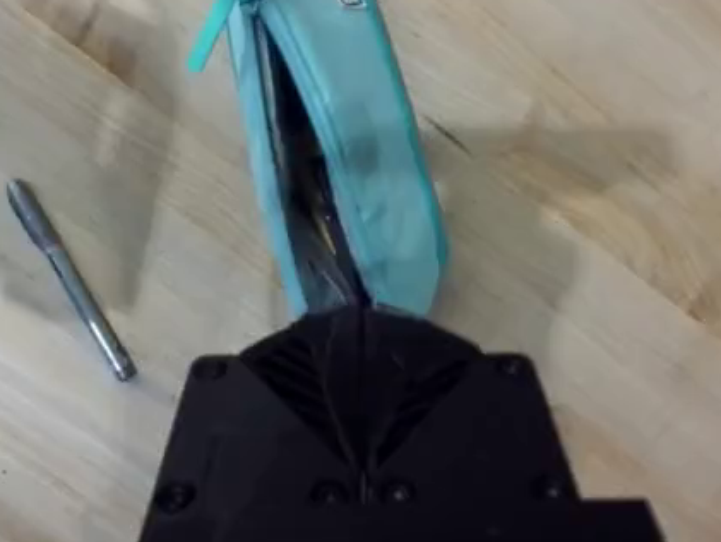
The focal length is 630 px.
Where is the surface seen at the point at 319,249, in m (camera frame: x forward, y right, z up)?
(0.341, -0.022, 0.012)

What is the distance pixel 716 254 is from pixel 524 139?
5.26 inches

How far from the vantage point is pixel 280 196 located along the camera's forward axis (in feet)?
0.949

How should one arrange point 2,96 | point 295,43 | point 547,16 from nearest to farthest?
point 295,43 < point 547,16 < point 2,96

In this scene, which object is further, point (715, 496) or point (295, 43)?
point (715, 496)

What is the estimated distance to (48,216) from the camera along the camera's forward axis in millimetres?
396

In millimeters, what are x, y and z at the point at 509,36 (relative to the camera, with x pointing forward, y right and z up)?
(362, 86, 135)

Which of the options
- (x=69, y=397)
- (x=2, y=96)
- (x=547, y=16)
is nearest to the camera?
(x=547, y=16)

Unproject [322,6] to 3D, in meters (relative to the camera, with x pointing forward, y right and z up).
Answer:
(0.296, -0.018, 0.125)

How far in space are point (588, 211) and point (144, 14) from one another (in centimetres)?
28.9

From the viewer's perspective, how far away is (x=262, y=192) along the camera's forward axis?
0.948 ft

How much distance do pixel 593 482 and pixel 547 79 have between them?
0.253 meters

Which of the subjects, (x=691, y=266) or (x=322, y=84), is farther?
(x=691, y=266)

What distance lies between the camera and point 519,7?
35.9 cm

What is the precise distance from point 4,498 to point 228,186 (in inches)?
10.69

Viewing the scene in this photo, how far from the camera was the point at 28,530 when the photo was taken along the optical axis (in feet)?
1.425

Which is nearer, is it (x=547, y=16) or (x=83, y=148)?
(x=547, y=16)

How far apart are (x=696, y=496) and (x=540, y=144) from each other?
0.246m

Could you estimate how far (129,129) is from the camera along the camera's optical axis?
1.260 feet

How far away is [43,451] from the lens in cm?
42.4

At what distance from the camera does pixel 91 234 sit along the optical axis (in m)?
0.396

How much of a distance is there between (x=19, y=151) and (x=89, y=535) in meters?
0.263

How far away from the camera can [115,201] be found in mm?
392
